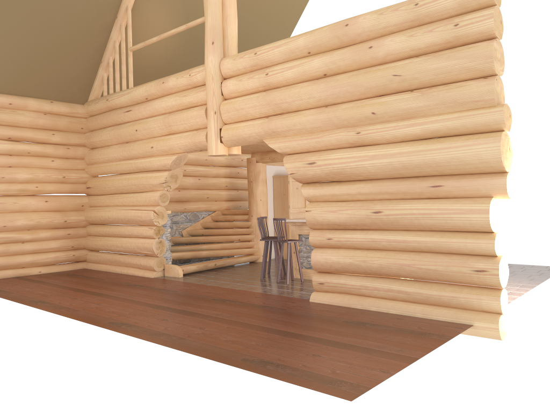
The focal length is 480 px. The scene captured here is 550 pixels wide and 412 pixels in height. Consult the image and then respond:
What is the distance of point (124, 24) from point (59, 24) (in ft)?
5.05

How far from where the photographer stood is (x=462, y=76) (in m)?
6.30

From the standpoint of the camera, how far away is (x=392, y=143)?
7.00m

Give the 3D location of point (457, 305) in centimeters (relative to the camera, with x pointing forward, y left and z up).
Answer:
(631, -242, -132)

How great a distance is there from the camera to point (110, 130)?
39.0 feet

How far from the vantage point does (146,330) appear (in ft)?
20.4

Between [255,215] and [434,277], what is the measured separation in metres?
7.31

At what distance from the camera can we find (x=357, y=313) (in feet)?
22.6

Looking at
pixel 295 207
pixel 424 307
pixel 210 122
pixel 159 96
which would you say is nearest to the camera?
pixel 424 307

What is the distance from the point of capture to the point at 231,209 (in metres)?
14.3

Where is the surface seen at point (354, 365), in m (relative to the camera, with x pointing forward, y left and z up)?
(4.71, -0.79, -1.58)

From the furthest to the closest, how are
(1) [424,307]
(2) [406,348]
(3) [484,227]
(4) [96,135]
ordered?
(4) [96,135], (1) [424,307], (3) [484,227], (2) [406,348]

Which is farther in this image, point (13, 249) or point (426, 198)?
point (13, 249)

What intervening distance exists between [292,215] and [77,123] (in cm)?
633

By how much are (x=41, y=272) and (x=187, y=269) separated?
3926mm

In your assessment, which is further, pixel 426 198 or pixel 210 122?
pixel 210 122

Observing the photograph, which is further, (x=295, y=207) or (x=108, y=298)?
(x=295, y=207)

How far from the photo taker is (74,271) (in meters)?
12.3

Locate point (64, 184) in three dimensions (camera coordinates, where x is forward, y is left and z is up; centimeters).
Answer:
(1244, 549, 55)

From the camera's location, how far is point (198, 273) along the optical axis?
11.2 meters

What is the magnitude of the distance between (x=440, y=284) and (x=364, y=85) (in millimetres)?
3101

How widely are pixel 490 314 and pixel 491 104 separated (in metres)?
2.66

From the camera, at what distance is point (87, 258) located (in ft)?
42.0
